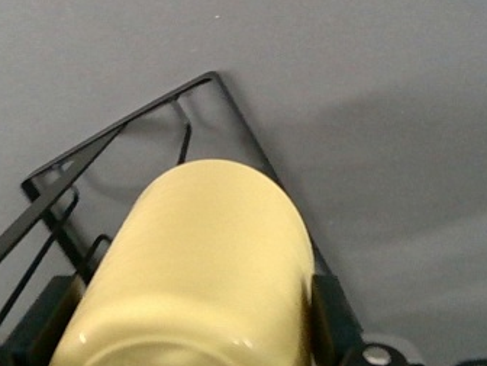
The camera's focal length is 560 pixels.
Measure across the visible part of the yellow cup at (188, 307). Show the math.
Real size ≈ 5.6 cm
Edge pixels: (78, 307), (306, 307)
Size in pixels = 306 − 78 = 228 px
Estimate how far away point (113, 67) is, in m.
0.31
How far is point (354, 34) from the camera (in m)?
0.29
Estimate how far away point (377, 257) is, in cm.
32.3
